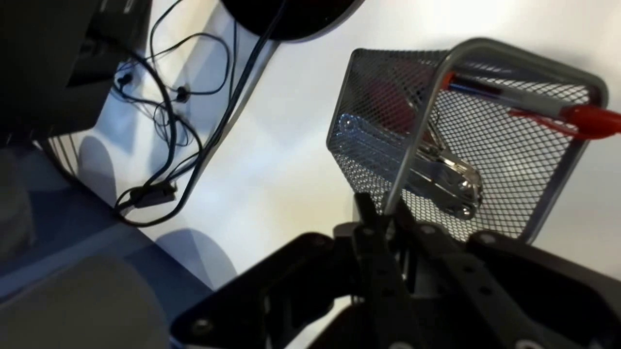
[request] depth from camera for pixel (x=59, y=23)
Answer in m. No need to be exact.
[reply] 0.23 m from the camera.
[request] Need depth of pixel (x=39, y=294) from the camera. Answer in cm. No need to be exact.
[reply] 36 cm, roughly.
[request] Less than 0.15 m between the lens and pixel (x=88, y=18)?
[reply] no
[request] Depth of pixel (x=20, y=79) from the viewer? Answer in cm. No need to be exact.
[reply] It's about 24 cm away.
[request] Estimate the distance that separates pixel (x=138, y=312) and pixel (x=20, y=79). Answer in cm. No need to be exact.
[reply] Estimated: 27 cm.
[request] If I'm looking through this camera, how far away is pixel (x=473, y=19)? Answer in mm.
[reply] It's roughly 289 mm from the lens.
